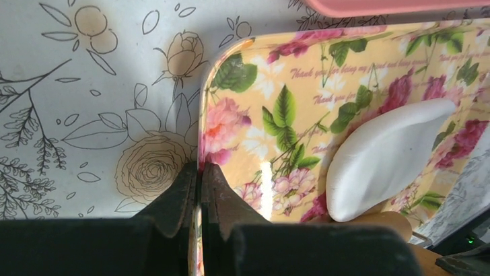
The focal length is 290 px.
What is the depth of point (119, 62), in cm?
11.1
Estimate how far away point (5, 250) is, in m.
0.031
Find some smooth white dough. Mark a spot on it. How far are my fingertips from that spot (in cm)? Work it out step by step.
Where the fingertips would meet: pixel (201, 170), depth ≈ 14.9 cm
Smooth white dough: pixel (381, 157), depth ≈ 19.5 cm
Ahead = object depth − fingertip depth = 19.5 − 14.9 = 4.6 cm
Right of the fingertips ≈ 12.2 cm
Down from the fingertips ≈ -0.3 cm
Distance = √(ahead² + right² + down²) = √(4.6² + 12.2² + (-0.3)²) = 13.0 cm
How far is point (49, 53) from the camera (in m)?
0.099
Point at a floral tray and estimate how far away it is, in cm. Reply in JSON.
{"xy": [298, 85], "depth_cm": 15.4}
